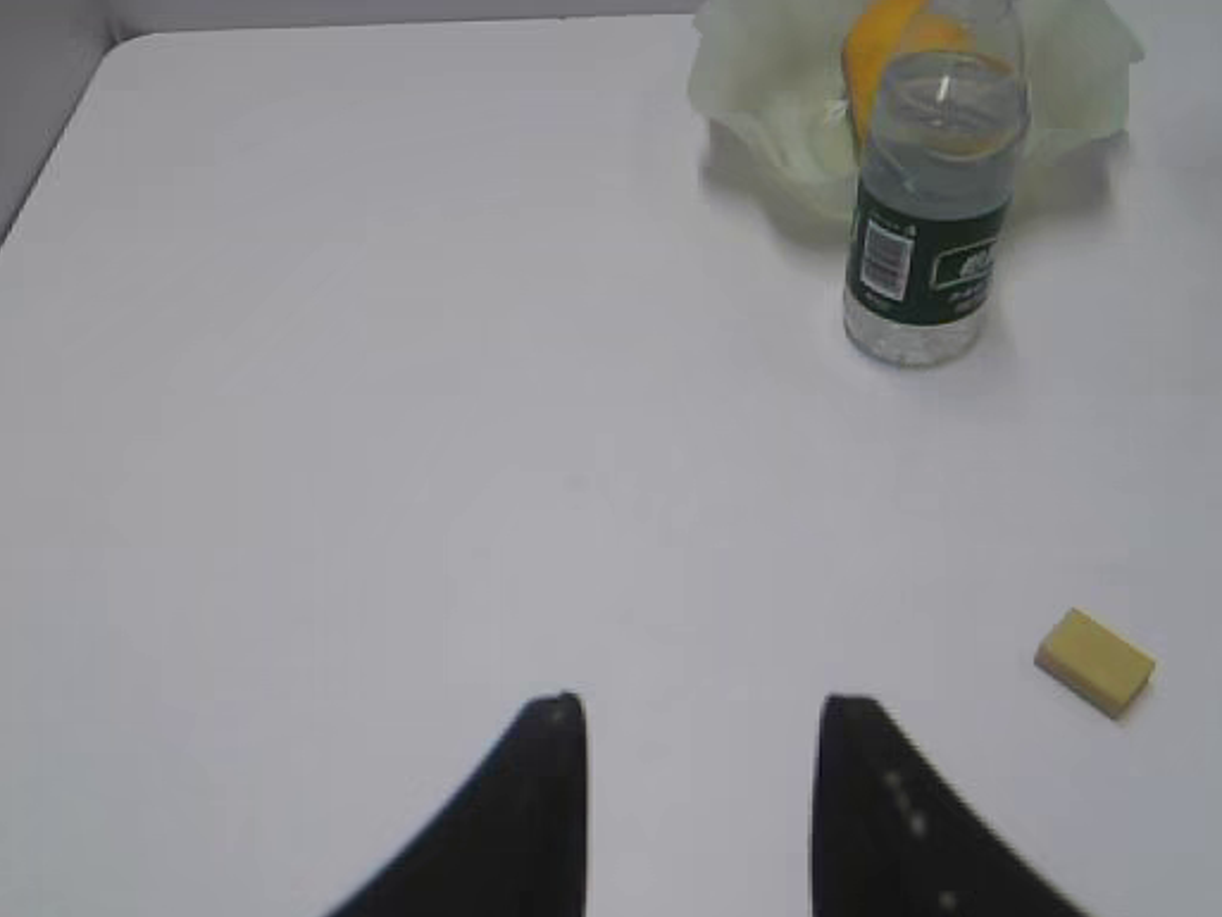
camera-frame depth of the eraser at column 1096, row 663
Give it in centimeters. 38.5
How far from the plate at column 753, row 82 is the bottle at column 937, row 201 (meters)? 0.199
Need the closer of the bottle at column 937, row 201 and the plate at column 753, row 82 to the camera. bottle
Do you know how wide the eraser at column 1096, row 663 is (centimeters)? 2.3
